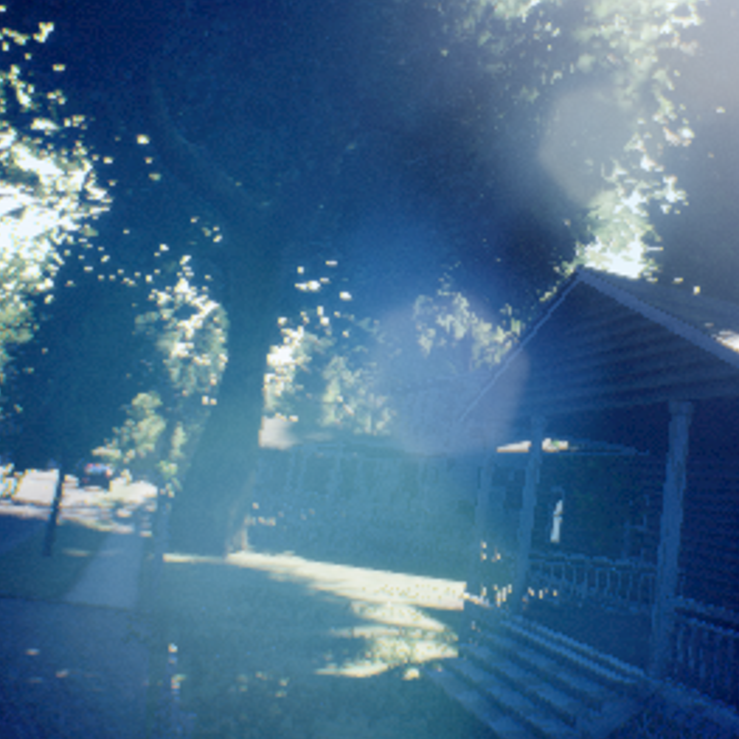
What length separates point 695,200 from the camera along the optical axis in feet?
79.2

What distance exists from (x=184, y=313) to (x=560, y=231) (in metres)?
22.1

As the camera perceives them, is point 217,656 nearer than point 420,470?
Yes

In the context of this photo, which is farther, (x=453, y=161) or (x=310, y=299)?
(x=310, y=299)

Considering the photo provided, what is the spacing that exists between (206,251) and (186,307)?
7.02 meters

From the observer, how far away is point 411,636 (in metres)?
19.7

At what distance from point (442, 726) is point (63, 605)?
8548 millimetres

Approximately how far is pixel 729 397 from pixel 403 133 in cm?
2110

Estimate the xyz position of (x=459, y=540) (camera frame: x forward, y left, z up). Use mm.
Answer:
(38436, -3979, -6854)

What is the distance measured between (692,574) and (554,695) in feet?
27.8

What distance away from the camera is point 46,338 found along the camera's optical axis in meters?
24.6

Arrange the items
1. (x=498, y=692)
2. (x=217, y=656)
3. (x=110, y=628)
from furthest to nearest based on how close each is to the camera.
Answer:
(x=110, y=628), (x=217, y=656), (x=498, y=692)

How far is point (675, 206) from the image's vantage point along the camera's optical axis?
77.9 ft

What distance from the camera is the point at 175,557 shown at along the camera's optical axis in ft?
97.1

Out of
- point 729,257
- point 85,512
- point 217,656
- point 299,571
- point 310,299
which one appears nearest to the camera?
point 217,656

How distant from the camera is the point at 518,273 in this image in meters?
31.0

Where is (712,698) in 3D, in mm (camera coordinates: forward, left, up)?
(10089, -3864, -3620)

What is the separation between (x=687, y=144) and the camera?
2542 cm

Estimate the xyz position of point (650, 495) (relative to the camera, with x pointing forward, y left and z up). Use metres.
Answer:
(21.66, -6.91, -3.02)

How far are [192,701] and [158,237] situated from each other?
27850 mm

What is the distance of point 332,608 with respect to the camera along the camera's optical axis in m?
22.6

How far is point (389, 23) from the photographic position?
2884cm
